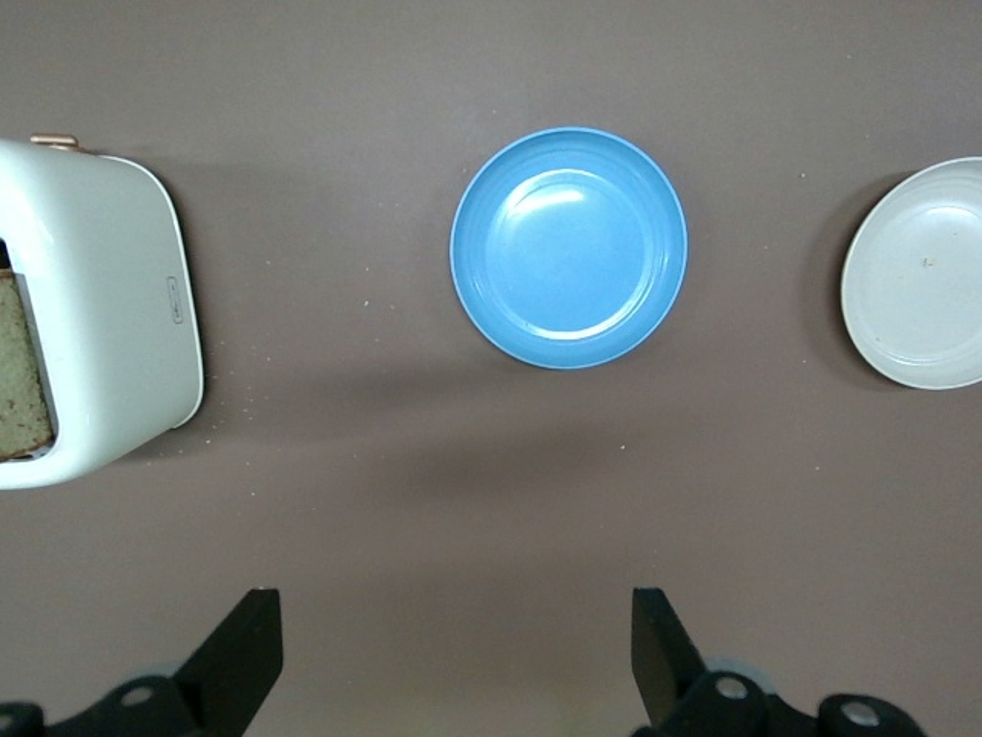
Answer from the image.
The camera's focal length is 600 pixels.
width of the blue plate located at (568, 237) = 199 millimeters
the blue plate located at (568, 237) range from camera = 508 millimeters
